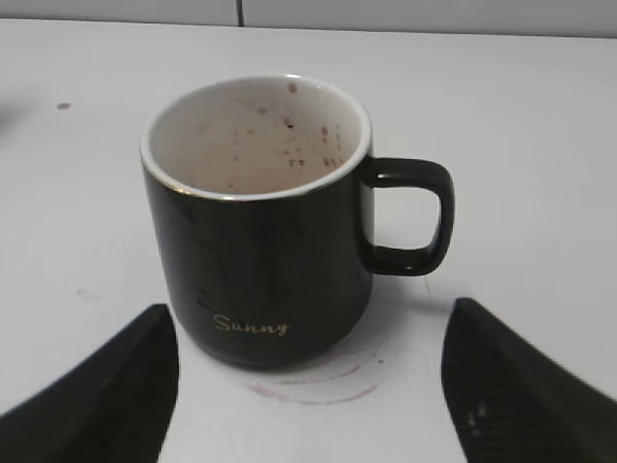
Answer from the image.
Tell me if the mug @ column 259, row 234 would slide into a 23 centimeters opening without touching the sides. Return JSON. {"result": true}
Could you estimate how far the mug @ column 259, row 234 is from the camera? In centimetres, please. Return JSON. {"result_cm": 16.2}
